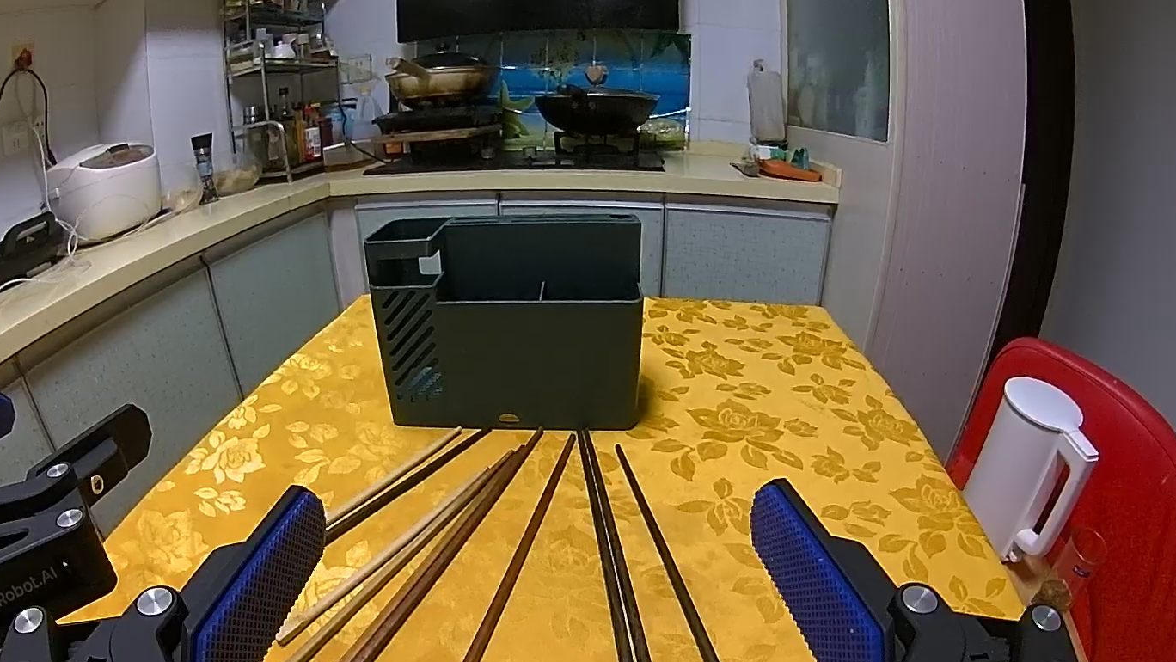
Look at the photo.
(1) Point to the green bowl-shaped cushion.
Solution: not in the image
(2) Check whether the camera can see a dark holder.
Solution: yes
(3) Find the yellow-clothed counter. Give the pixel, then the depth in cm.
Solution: (758,383), 48.8 centimeters
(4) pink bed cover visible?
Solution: no
